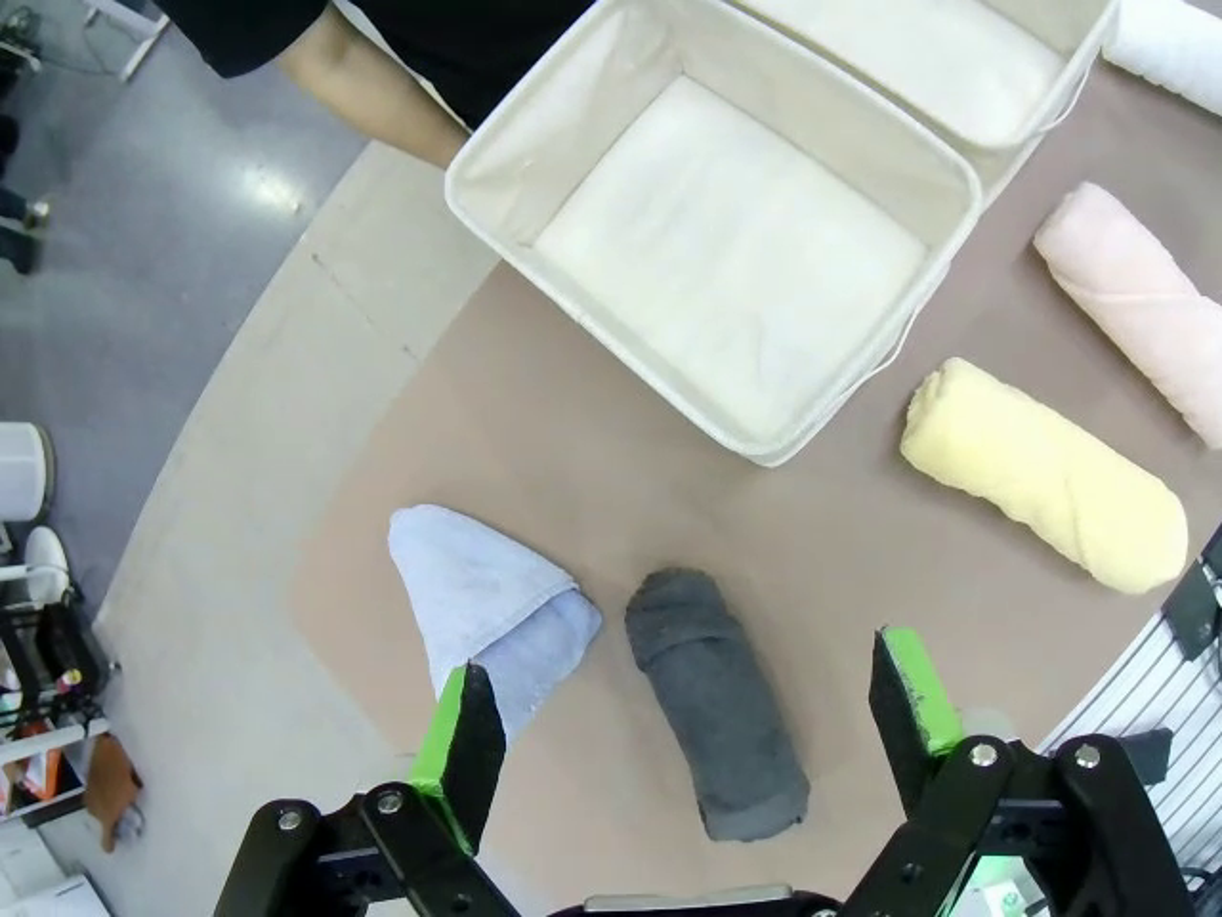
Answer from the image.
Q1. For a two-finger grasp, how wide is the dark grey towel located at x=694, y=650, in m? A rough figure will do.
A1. The dark grey towel located at x=694, y=650: about 0.07 m.

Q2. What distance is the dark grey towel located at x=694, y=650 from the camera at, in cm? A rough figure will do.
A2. Estimated at 45 cm.

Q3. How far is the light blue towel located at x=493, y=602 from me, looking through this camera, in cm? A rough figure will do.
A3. Roughly 46 cm from the viewpoint.

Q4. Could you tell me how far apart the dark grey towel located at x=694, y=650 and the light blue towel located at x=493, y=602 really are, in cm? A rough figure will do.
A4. Somewhere around 14 cm.

